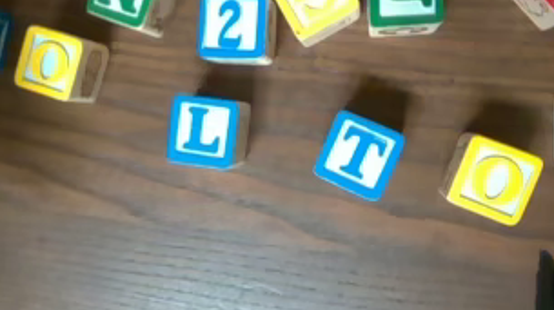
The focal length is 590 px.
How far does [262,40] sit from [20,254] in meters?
0.176

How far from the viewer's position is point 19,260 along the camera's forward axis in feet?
1.019

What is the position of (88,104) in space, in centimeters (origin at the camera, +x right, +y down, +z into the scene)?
(-9.8, -2.6, 30.0)

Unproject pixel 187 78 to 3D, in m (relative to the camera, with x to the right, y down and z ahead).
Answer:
(-0.045, -0.038, 0.291)

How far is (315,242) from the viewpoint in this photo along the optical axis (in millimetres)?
287

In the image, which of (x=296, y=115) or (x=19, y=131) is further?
(x=19, y=131)

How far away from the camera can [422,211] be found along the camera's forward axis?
279 millimetres

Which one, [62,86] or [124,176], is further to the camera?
[124,176]

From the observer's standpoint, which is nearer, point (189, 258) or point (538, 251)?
point (538, 251)

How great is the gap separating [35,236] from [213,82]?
12.7 cm

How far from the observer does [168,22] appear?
0.289 meters

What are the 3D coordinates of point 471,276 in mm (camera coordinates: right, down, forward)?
(89, 56, 278)

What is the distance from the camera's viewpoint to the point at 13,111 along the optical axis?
306 millimetres

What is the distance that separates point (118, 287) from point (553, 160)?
218mm

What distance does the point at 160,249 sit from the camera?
0.299m

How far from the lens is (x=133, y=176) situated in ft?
0.979

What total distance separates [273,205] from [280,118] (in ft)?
0.140

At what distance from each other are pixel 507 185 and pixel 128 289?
18.9 centimetres

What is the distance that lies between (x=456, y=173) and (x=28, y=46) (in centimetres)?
20.1

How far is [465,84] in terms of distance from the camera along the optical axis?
273mm

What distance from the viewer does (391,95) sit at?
278 millimetres
